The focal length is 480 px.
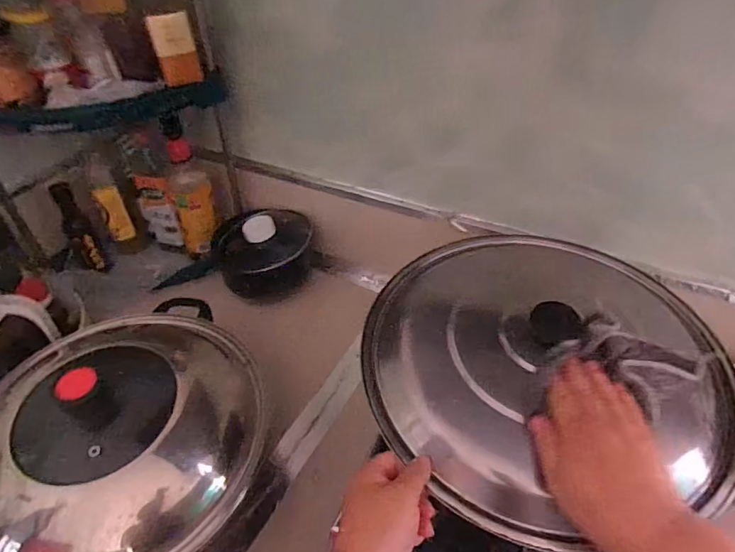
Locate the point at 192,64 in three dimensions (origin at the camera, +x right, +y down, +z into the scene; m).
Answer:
(-0.233, -0.281, 0.638)

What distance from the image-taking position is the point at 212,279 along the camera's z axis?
2.795 ft

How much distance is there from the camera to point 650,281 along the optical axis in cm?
51.5

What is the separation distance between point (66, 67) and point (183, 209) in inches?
10.36

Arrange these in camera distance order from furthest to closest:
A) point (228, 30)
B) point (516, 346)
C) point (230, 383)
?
1. point (228, 30)
2. point (230, 383)
3. point (516, 346)

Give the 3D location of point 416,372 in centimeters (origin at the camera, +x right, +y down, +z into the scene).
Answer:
(4.7, 9.1, 44.8)

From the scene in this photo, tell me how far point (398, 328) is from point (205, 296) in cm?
47.7

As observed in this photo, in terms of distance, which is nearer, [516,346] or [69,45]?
[516,346]

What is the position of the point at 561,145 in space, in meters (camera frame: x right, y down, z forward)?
(0.252, -0.169, 0.626)

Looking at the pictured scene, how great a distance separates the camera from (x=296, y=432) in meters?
0.63

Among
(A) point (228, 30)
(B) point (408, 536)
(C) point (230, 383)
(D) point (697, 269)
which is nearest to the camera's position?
(B) point (408, 536)

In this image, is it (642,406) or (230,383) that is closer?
(642,406)

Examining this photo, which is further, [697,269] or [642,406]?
[697,269]

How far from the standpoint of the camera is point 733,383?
0.44 metres

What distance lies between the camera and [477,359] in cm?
43.3

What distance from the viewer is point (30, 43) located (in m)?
0.61

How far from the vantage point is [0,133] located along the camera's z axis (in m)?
0.69

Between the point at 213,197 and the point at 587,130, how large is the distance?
1.949 feet

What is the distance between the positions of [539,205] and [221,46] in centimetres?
51.1

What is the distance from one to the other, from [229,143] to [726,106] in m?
0.68

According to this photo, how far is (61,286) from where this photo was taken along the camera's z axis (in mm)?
748

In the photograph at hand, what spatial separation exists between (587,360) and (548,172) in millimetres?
325

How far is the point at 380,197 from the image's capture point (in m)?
0.78
